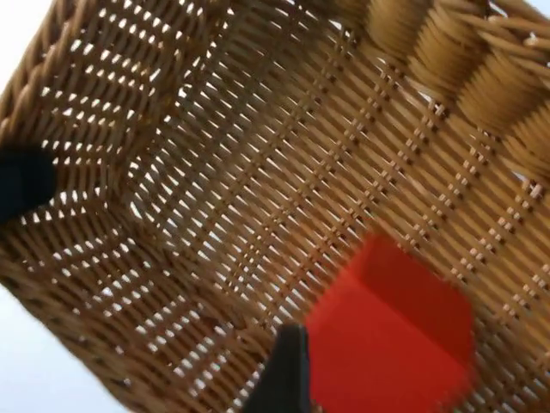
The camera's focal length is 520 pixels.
The distance between the lens and point (21, 215) is 0.224 m.
Point (15, 224) sits 0.239 m from the camera.
The distance of point (15, 224) from point (14, 168) is about 0.039 m.
Taking point (289, 368) as the reference, point (42, 361) is farther away by 0.318 m.
When point (14, 168) and point (288, 380) are compared by camera distance, the farther is point (14, 168).
Relative to the camera, point (13, 320) sits at a depth of 0.420 m.
In the real scene, point (13, 320) and point (42, 361) are separated by 0.041 m, point to point.
distance from point (288, 380) to point (289, 368) is roughly 0.004 m
